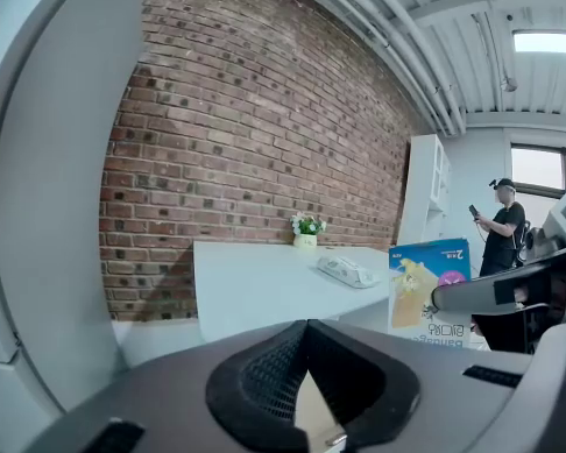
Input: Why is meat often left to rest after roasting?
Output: Resting lets the juices settle back through the meat, so less runs out when it is carved.
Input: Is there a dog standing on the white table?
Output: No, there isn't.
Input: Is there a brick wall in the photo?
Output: Yes, a reddish-brown brick wall rises behind the white table.
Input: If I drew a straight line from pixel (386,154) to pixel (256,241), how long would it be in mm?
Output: approx. 1316 mm
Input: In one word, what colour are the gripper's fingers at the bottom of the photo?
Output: Black
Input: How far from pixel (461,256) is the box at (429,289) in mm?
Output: approx. 47 mm
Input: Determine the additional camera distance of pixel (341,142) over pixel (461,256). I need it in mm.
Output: approx. 926 mm
